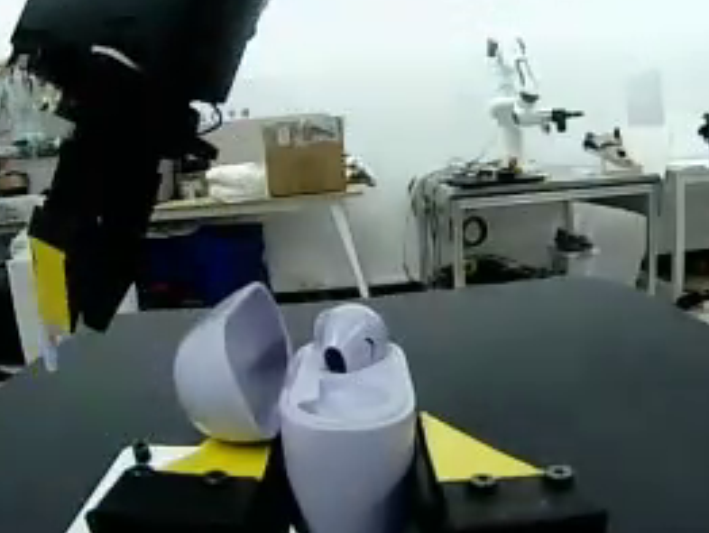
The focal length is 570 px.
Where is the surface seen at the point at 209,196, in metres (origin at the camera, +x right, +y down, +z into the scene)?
(-0.694, -0.329, 2.663)

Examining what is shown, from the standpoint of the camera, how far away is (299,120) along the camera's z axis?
8.068 ft

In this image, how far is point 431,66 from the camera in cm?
294.9

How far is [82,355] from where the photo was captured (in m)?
0.562

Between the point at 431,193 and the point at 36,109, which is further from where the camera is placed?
the point at 36,109

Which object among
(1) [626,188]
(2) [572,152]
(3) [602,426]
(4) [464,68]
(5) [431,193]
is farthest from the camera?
(4) [464,68]

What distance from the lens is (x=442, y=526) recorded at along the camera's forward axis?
0.076 metres

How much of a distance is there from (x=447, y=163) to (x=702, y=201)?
1.682m

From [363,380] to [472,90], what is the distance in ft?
10.127

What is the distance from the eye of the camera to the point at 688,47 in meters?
2.874

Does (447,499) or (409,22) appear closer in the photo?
(447,499)

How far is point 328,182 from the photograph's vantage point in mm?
2506

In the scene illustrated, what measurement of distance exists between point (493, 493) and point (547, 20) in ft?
10.878

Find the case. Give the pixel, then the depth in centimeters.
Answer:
(336, 442), 9.5 centimeters

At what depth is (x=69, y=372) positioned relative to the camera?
0.520 meters

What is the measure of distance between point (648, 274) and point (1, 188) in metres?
3.616

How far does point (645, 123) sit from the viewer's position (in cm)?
263.4

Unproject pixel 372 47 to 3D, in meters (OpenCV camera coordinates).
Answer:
(0.095, -1.185, 2.939)
